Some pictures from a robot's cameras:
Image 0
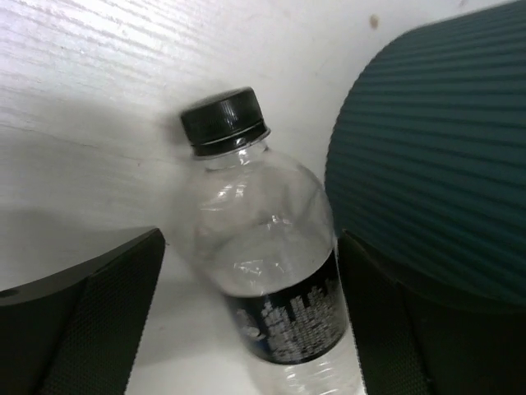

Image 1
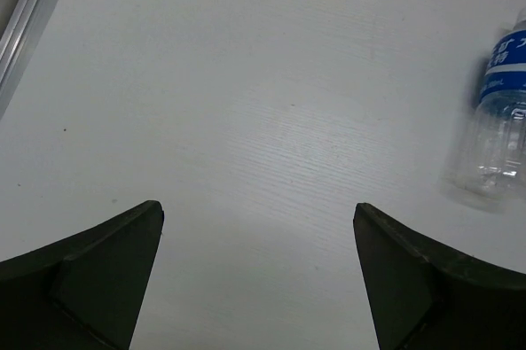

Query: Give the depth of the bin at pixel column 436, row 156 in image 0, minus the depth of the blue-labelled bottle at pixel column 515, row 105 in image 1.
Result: -230 millimeters
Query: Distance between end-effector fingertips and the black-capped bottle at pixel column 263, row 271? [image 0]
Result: 32 millimeters
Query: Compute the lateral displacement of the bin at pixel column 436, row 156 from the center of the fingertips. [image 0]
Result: 70 millimeters to the right
